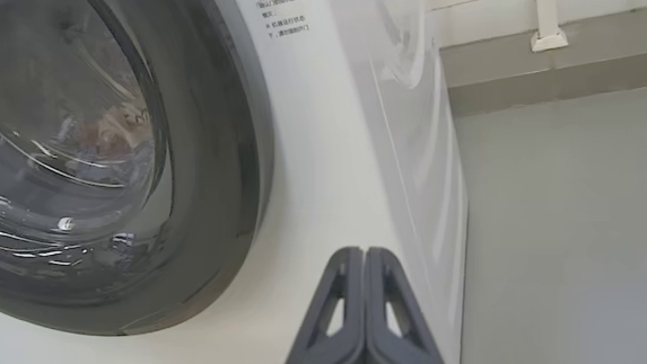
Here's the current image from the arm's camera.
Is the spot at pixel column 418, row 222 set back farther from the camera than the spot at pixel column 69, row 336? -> no
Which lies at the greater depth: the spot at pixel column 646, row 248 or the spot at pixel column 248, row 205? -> spot at pixel column 646, row 248
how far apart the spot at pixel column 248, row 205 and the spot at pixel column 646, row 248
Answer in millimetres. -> 574
